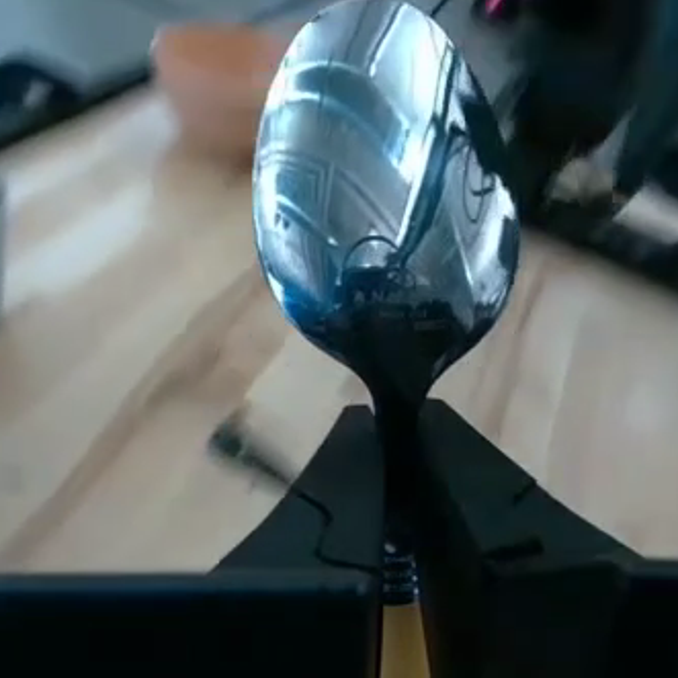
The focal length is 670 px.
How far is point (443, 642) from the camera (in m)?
0.073
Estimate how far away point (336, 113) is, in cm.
9.9
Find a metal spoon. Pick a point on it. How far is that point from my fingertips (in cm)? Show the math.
Where the fingertips would meet: at (385, 431), depth ≈ 11.0 cm
Metal spoon: at (384, 185), depth ≈ 9.7 cm
Ahead = object depth − fingertip depth = 9.7 − 11.0 = -1.3 cm
Right of the fingertips ≈ -0.1 cm
Down from the fingertips ≈ -3.8 cm
Distance = √(ahead² + right² + down²) = √((-1.3)² + (-0.1)² + (-3.8)²) = 4.0 cm
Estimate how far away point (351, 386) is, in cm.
41.0
